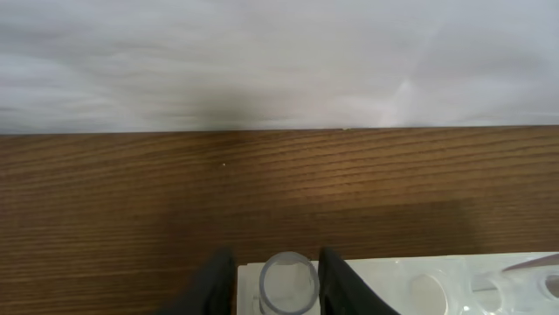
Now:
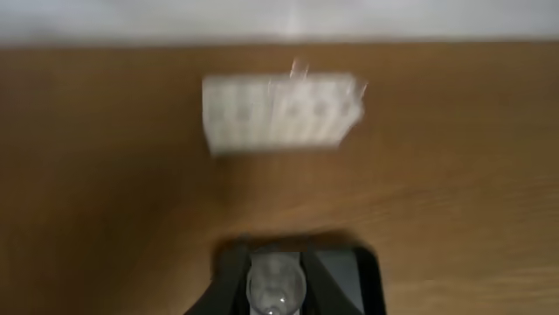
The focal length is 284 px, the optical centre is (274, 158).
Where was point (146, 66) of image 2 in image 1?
[134, 191]
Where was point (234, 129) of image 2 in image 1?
out of view
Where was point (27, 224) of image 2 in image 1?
out of view
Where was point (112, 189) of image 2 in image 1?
out of view
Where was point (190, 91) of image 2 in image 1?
[208, 239]
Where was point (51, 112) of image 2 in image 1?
out of view
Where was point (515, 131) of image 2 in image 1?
out of view
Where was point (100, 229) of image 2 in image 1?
out of view
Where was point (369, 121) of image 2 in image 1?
out of view
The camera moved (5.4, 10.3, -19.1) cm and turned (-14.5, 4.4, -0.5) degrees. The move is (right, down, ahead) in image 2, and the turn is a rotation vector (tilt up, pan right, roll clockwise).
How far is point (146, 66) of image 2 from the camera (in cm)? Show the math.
Same point in image 1: (134, 191)
Lens distortion: small
Corrected for the turn = (134, 191) rotated by (14.5, -4.4, 0.5) degrees = (105, 117)
Shift in y = 117 − 66 = 51 px
Pixels from centre = 117 − 158 = -41 px
Depth = (focal length × move down − pixels from centre × move ahead) ÷ shift = (284 × 10.3 − (-41) × (-19.1)) ÷ 51 = (2925.2 − 783.1) ÷ 51 = 2142.1 ÷ 51 = 42.0 cm
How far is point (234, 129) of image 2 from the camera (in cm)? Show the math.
Same point in image 1: out of view, so can't triangulate
Depth ≈ 34.0 cm
